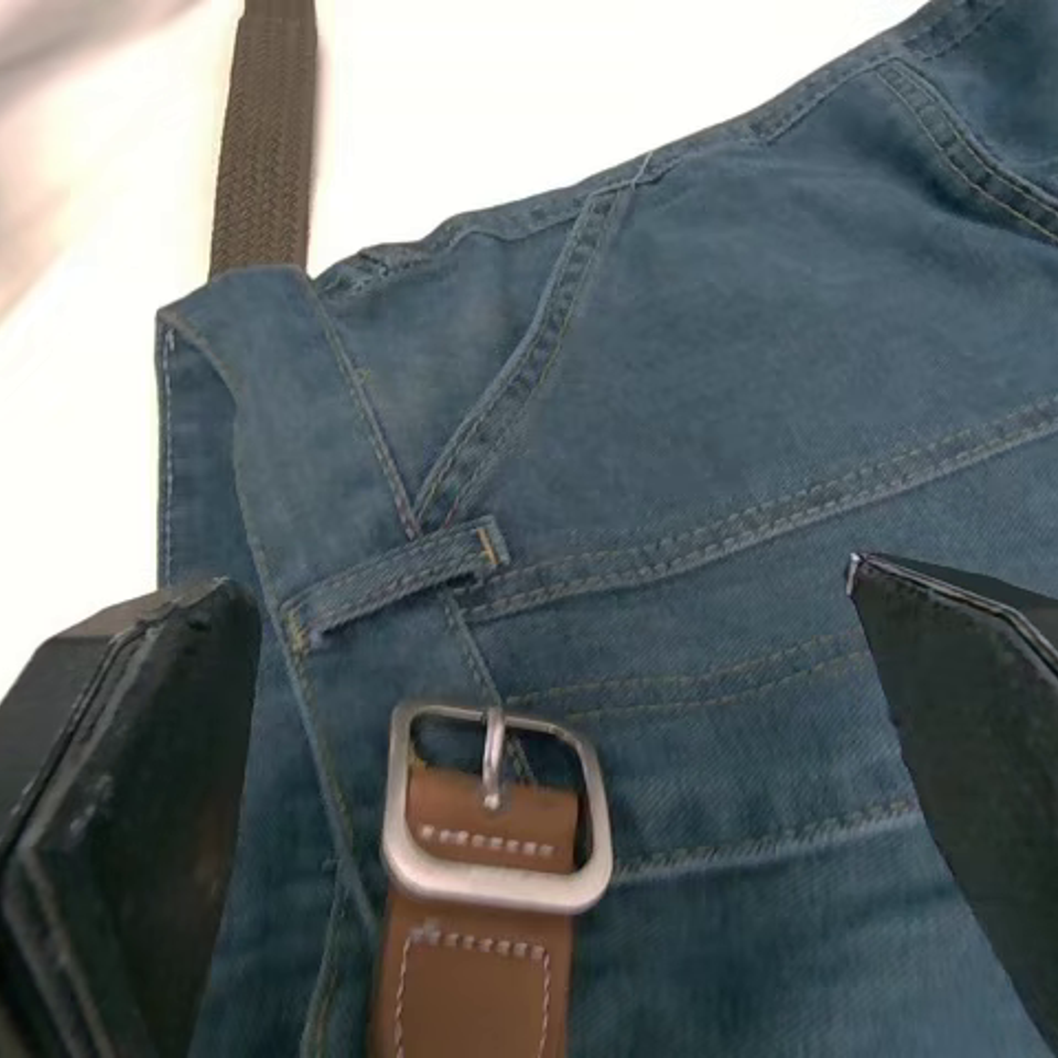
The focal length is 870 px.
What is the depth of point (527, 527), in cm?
20.6
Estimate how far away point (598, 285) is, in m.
0.255
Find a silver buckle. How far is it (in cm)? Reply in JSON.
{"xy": [428, 876], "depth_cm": 13.6}
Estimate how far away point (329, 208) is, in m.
0.298
